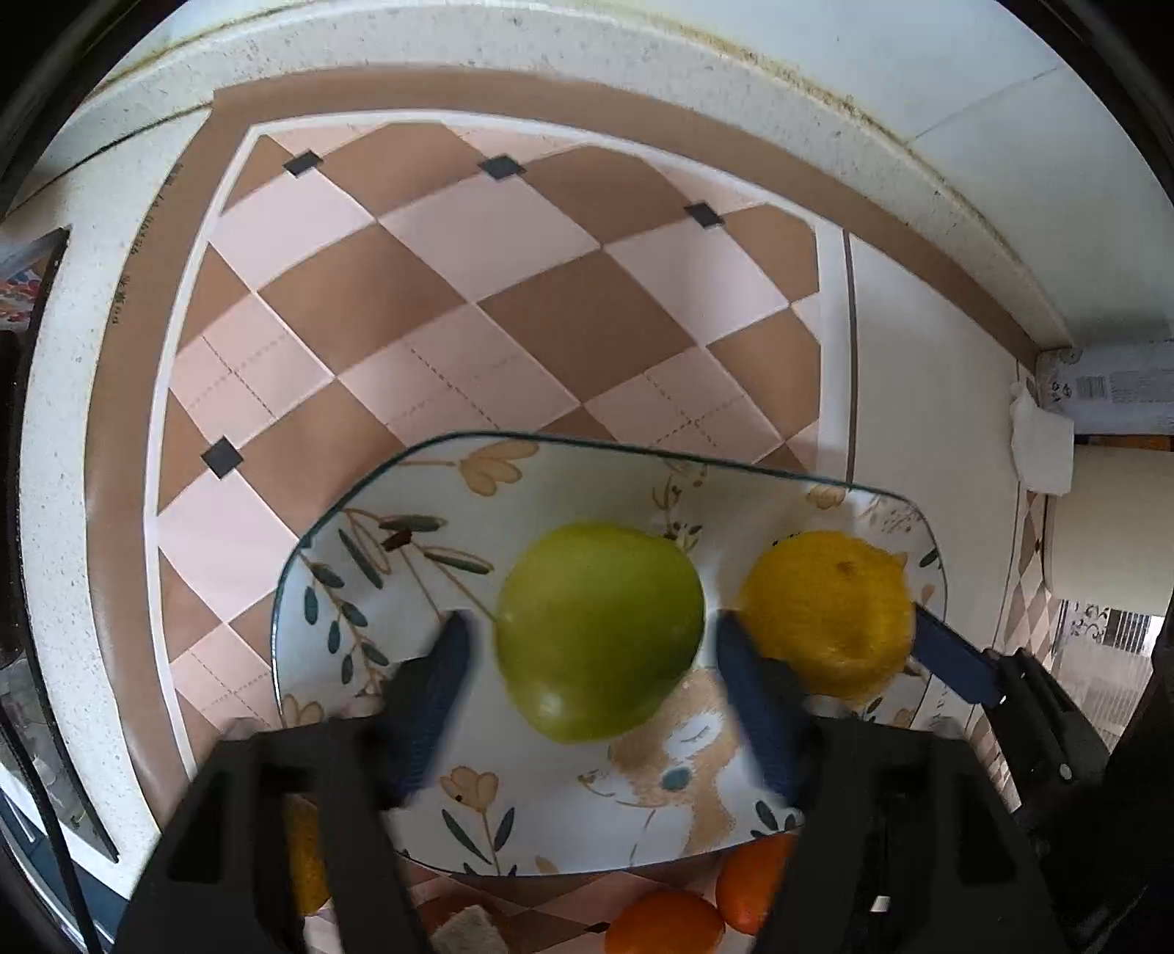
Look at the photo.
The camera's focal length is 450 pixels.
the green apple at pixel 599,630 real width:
5.0 cm.
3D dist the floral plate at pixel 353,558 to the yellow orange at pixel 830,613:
13.3 cm.
